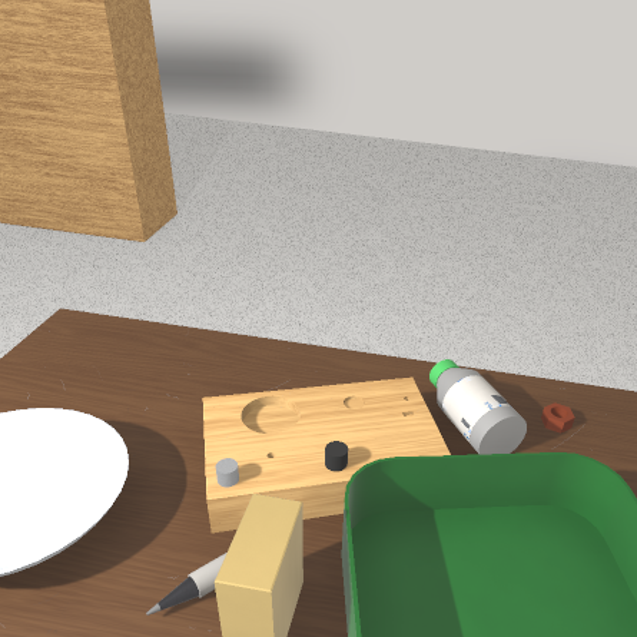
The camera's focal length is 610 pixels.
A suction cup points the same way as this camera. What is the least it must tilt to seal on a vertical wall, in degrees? 31 degrees
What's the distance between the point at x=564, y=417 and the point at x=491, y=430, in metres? 0.113 meters
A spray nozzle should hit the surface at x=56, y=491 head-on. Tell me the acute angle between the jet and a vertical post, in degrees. 0 degrees
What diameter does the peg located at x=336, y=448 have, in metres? 0.018 meters
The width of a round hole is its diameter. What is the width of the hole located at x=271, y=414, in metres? 0.049 meters
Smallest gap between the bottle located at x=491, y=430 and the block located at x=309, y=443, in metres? 0.020 meters
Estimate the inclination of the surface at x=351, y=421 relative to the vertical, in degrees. 90 degrees
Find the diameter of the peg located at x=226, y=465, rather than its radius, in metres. 0.016 meters
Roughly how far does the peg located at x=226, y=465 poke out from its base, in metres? 0.014 meters
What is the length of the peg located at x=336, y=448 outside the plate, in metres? 0.015 meters
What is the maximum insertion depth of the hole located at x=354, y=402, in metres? 0.003 meters
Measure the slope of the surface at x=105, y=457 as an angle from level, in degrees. 45 degrees
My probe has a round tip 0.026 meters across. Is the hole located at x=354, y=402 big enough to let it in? nope
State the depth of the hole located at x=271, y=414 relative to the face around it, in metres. 0.011 meters
